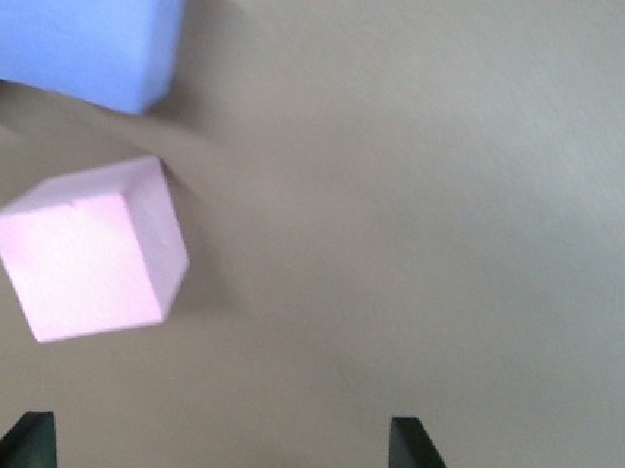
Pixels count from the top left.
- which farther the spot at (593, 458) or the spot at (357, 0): The spot at (593, 458).
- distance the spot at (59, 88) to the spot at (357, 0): 13.4 centimeters.
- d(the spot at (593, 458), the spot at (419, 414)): 11.0 centimeters.
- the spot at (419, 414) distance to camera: 33.9 centimeters.
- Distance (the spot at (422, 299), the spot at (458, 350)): 4.0 centimeters.
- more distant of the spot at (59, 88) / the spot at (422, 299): The spot at (422, 299).
